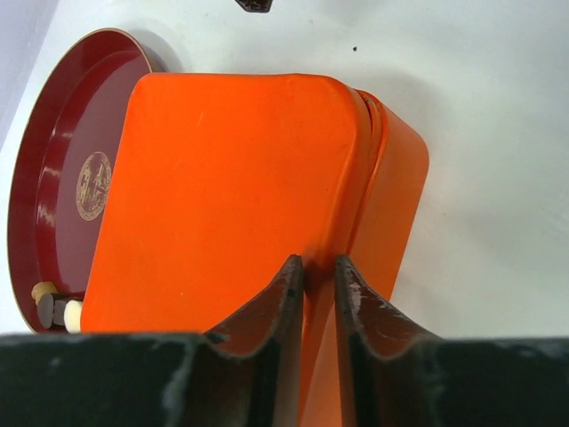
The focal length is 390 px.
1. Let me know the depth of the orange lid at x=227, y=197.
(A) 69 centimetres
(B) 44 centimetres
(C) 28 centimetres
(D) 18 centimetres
(D) 18 centimetres
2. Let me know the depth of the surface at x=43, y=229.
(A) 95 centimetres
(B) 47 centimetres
(B) 47 centimetres
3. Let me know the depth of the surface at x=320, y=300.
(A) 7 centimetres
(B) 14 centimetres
(B) 14 centimetres
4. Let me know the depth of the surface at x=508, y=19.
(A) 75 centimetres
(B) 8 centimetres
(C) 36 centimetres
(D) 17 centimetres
(D) 17 centimetres
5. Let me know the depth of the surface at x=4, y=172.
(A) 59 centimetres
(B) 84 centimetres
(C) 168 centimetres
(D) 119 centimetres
(A) 59 centimetres
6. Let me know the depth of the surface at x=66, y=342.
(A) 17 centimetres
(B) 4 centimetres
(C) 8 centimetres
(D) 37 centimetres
(B) 4 centimetres
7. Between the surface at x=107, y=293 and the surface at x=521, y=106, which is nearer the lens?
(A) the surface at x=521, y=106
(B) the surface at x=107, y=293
(A) the surface at x=521, y=106
